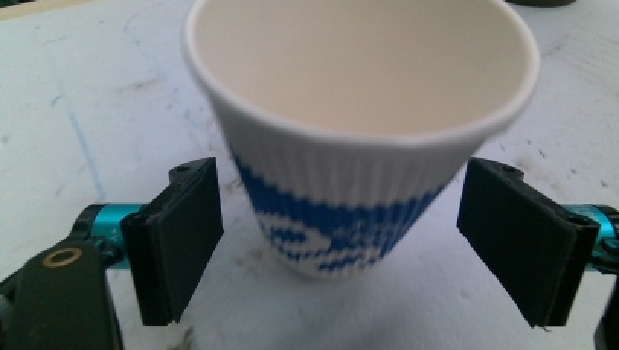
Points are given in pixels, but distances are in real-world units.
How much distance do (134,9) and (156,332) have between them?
0.820 feet

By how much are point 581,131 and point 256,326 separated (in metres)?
0.20

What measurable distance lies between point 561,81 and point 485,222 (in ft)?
0.61

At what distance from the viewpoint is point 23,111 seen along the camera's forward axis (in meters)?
0.19

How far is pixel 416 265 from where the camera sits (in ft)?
0.45

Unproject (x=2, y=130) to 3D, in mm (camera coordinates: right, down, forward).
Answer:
(-166, -24, 178)

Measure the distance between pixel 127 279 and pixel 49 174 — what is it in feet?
0.29

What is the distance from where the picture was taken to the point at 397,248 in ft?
0.46

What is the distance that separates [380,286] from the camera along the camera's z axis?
131 mm

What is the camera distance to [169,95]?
19.9 centimetres

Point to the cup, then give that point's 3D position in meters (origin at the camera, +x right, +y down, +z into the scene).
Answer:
(354, 143), at (0.007, -0.005, 0.048)

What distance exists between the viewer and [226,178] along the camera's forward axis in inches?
6.37

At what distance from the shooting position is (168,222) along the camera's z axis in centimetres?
7.2

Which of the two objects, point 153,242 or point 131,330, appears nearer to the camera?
point 153,242

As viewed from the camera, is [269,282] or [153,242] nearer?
[153,242]

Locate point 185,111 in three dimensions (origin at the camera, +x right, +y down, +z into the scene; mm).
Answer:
(-71, -36, 190)

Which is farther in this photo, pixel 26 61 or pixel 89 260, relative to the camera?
pixel 26 61

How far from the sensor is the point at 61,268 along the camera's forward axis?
0.06 metres
